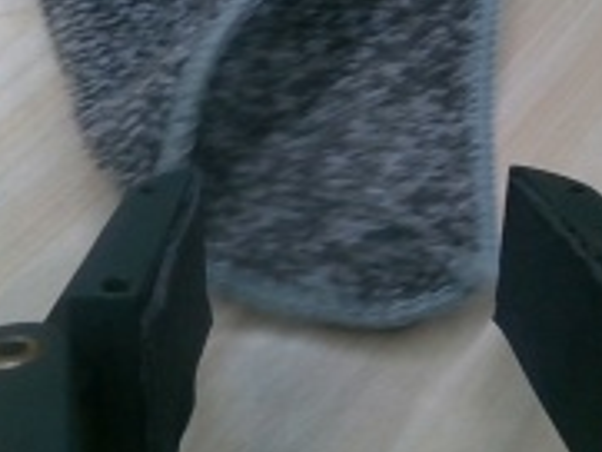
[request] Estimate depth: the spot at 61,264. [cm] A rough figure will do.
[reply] about 13 cm
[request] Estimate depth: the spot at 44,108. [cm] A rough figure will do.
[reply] about 14 cm
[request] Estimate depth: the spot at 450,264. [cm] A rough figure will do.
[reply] about 13 cm
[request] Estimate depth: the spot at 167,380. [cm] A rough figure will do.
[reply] about 8 cm
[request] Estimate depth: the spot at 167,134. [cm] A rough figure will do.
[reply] about 10 cm
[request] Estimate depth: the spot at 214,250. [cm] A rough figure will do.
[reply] about 11 cm
